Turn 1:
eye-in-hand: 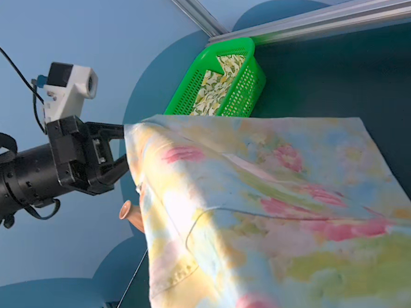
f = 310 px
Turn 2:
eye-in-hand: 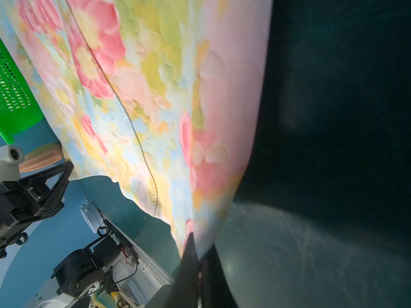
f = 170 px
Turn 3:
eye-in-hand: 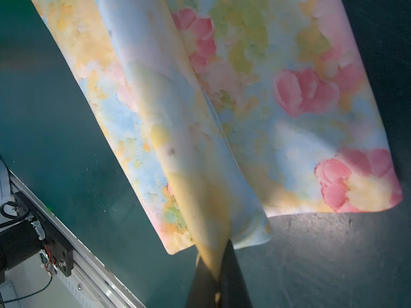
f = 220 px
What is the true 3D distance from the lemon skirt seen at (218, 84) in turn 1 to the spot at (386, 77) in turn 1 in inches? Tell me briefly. They're about 16.8 inches apart.
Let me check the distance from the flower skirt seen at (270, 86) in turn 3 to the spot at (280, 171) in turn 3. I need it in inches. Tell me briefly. About 2.2 inches.
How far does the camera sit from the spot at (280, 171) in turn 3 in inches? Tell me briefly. Its depth is about 5.9 inches.
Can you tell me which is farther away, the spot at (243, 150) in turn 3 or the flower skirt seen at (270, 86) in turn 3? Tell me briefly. I'd go with the spot at (243, 150) in turn 3.
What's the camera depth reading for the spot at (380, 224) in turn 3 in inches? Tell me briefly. 5.1 inches, roughly.
